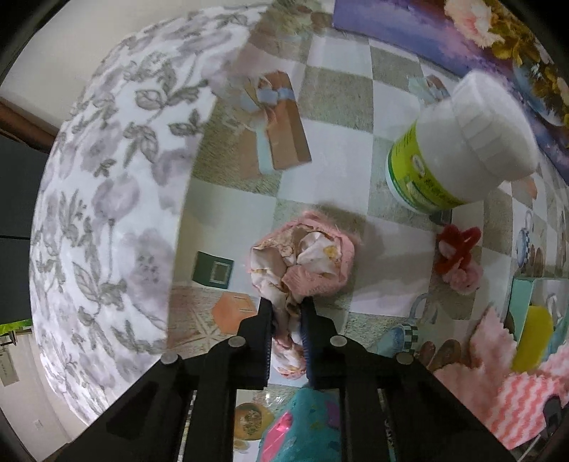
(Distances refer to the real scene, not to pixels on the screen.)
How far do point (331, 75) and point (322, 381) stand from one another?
213mm

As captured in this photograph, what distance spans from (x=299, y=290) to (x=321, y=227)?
36 mm

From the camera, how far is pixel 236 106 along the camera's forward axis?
0.428 feet

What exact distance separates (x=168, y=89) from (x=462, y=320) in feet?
1.14

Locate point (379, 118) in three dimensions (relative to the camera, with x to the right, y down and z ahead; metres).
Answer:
(0.078, -0.101, 0.142)

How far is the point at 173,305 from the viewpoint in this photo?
120mm

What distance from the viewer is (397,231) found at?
139 mm

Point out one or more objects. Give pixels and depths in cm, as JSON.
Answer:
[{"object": "red-and-pink pipe-cleaner flower", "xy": [456, 256], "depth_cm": 11.8}, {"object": "pink floral scrunchie", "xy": [305, 259], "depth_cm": 11.2}, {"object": "green label", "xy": [419, 170], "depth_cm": 9.3}]

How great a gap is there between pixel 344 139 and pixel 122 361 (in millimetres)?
273

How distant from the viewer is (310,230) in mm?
119

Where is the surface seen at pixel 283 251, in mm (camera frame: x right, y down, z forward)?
(0, 4, 115)

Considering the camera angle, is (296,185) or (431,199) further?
(296,185)

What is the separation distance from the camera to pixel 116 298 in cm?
14.5

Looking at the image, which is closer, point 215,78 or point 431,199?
point 431,199

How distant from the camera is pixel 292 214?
141 mm

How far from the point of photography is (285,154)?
0.14 meters

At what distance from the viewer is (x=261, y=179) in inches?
5.49

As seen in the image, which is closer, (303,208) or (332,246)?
(332,246)
